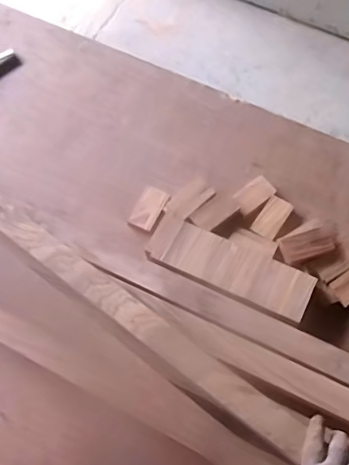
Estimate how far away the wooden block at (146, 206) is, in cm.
86.3
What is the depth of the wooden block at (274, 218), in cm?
86.7
